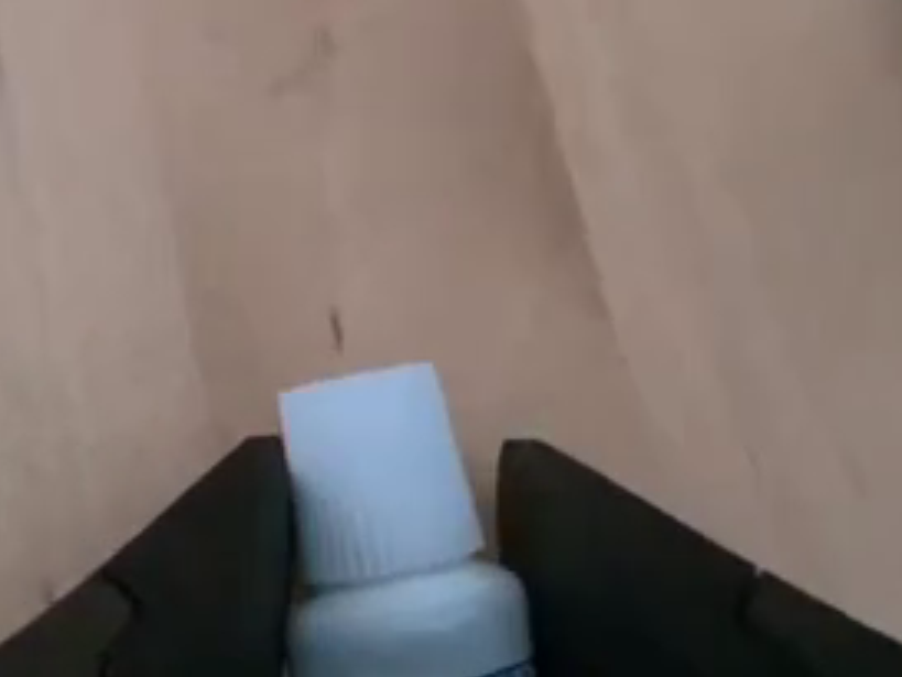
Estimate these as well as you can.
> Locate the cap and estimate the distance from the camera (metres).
(365,440), 0.086m
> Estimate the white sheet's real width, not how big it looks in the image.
Not visible.
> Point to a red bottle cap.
No red bottle cap visible.
